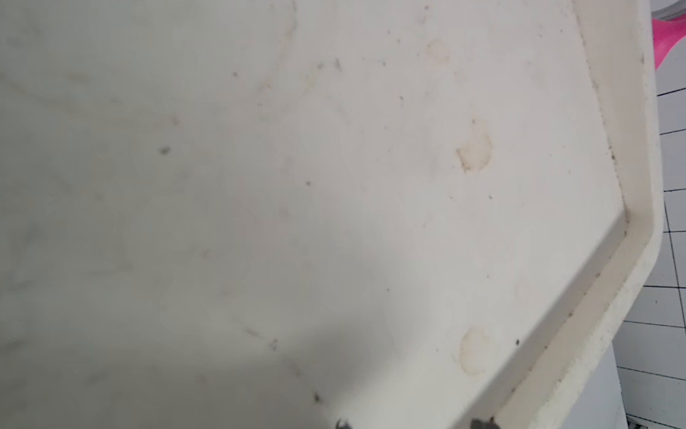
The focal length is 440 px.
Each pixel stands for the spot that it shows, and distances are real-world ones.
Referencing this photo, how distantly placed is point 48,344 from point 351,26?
0.266 ft

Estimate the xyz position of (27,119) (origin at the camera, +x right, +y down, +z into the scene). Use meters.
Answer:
(-0.045, -0.013, 0.070)

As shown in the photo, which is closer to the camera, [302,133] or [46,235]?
[46,235]

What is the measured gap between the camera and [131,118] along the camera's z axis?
3.07 inches

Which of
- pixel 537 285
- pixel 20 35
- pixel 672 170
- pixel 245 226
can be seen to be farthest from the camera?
pixel 672 170

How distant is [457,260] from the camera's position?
0.410ft

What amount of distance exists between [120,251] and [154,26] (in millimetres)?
36

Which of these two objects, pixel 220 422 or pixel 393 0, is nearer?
pixel 220 422

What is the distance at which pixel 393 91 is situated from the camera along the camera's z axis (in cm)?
11.1

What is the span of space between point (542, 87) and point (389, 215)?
0.292 feet

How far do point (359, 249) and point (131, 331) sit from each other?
0.048 metres

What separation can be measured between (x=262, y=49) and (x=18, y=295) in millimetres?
55

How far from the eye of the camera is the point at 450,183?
0.123m

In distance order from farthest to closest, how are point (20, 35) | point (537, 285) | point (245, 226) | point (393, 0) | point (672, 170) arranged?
point (672, 170) > point (537, 285) > point (393, 0) > point (245, 226) > point (20, 35)

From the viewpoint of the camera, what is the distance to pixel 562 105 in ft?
0.533

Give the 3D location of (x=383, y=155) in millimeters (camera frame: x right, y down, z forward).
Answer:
(11, -14, 109)

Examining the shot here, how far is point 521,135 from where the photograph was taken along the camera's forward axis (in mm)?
145

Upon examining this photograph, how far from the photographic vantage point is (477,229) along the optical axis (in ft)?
0.428

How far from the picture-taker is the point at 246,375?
0.299ft

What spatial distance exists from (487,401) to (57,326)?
0.107 meters

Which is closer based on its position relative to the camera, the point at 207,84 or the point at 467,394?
the point at 207,84

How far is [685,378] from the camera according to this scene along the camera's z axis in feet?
2.041

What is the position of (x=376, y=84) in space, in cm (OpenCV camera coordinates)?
(0.9, -3.0, 10.8)
